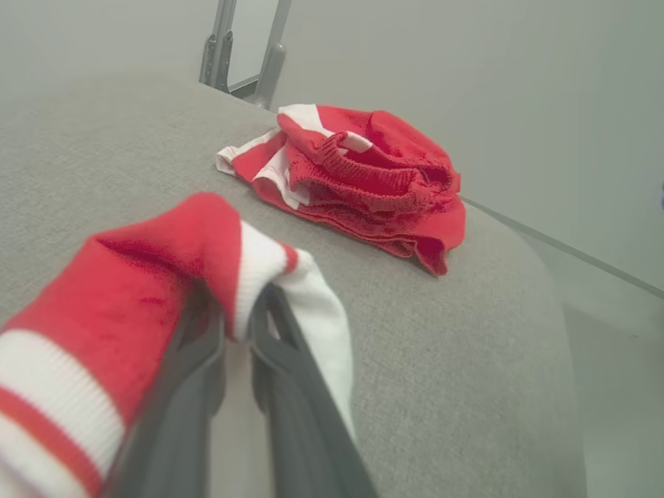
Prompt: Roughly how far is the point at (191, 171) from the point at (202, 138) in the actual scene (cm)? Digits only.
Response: 7.4

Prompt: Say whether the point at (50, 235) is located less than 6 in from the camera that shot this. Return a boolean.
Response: false

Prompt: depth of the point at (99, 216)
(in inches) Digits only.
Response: 10.3

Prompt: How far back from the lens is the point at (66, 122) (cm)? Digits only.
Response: 34.4

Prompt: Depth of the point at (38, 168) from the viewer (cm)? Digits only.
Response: 27.6

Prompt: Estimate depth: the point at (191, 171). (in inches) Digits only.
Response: 14.0

